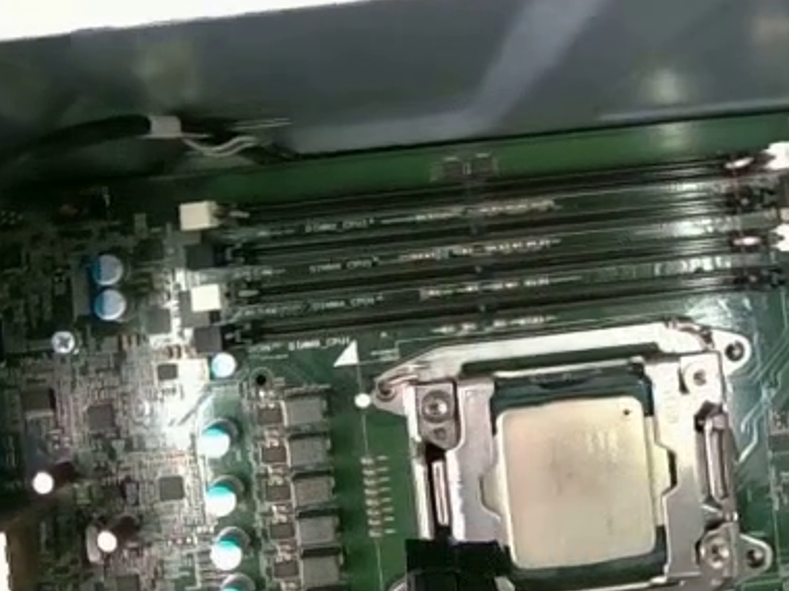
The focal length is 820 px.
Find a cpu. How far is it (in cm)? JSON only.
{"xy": [574, 477], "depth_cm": 21.1}
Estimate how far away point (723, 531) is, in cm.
21.5
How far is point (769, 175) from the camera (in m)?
0.211
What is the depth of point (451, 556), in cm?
14.3
